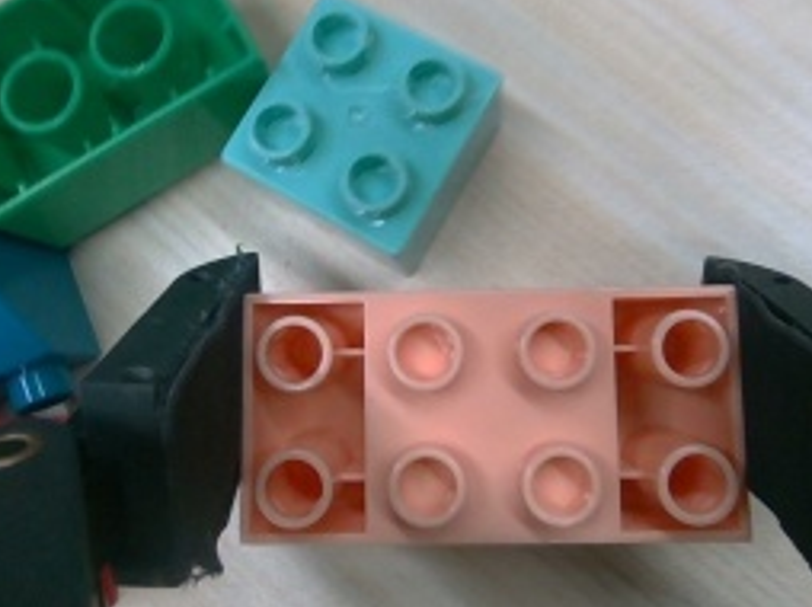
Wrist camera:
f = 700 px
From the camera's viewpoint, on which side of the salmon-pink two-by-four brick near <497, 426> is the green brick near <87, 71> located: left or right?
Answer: Left.
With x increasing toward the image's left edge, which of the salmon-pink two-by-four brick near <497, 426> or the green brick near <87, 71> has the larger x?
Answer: The green brick.
